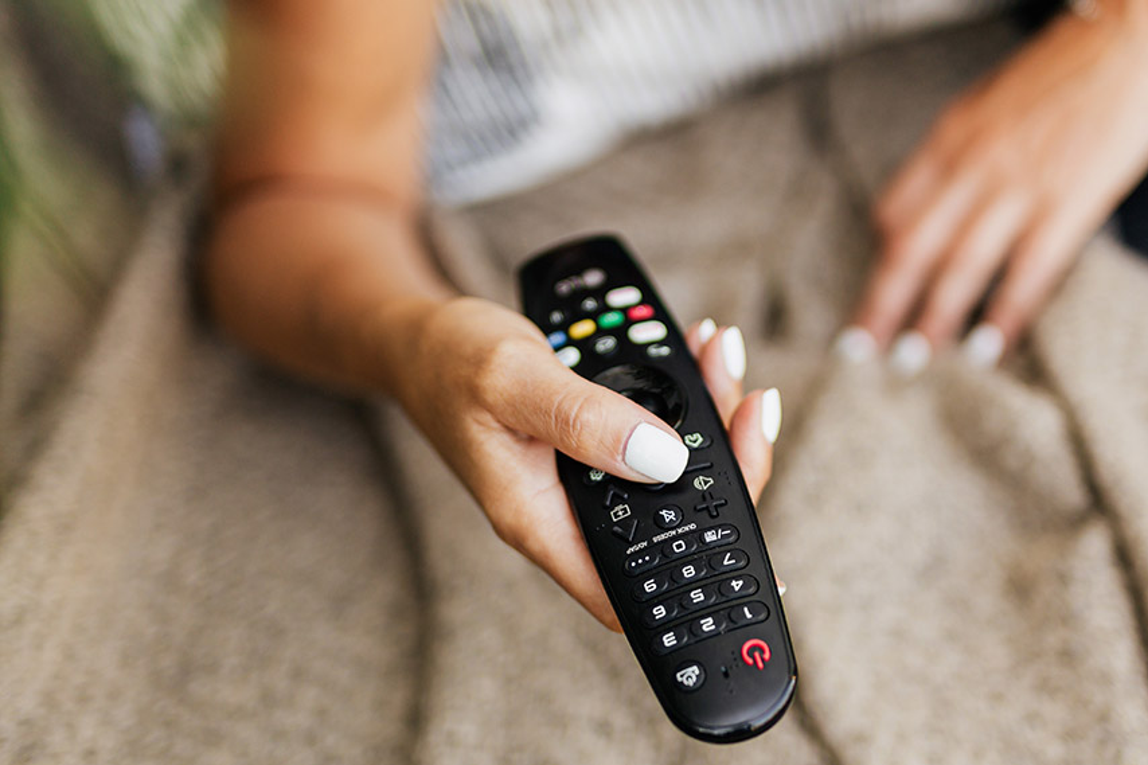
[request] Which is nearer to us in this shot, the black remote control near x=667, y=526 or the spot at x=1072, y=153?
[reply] the black remote control near x=667, y=526
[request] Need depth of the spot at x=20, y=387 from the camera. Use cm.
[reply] approx. 51.2 cm
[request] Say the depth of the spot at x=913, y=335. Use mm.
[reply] approx. 528 mm
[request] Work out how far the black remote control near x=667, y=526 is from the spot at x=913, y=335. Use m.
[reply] approx. 0.207 m
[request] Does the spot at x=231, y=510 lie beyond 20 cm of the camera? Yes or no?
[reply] yes
